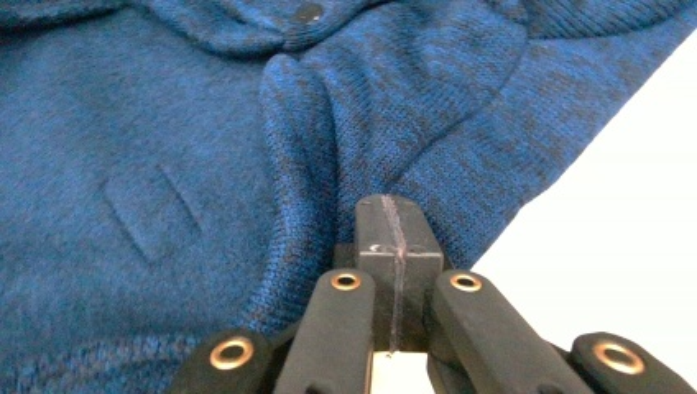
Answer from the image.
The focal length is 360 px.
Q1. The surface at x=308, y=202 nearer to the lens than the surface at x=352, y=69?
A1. Yes.

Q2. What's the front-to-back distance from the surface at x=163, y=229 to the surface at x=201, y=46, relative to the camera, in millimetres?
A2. ~47 mm.

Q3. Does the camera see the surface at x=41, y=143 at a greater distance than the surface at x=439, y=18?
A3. No.

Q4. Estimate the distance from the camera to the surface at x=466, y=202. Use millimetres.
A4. ~97 mm.

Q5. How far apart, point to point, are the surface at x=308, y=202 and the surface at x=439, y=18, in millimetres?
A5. ~104 mm.

